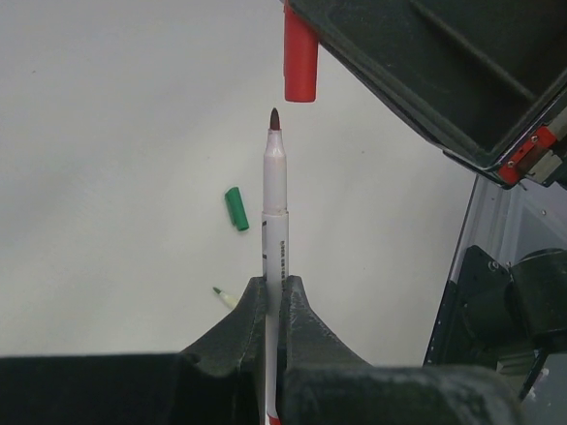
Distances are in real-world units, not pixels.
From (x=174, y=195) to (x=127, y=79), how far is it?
0.131m

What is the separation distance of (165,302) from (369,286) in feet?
0.670

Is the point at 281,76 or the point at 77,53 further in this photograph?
the point at 281,76

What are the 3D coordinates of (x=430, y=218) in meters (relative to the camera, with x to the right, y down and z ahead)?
(0.190, 0.007, 0.478)

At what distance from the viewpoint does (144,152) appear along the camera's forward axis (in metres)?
0.348

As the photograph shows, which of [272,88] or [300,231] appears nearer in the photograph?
[300,231]

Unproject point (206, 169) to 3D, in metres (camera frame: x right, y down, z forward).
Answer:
(-0.073, -0.041, 0.367)

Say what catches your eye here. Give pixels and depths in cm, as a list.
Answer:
- red cap [299, 54]: 12.2 cm
- red-tipped pen [274, 204]: 13.2 cm

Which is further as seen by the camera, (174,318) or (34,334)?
(174,318)

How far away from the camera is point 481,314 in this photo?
391mm

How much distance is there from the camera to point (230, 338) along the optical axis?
8.9 cm

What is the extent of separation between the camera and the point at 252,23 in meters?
0.495

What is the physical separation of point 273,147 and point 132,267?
0.216m

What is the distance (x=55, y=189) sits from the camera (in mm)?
301

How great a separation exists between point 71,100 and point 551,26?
1.163ft

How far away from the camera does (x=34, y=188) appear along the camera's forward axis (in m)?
0.295

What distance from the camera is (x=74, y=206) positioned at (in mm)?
301

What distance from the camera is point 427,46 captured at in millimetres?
115
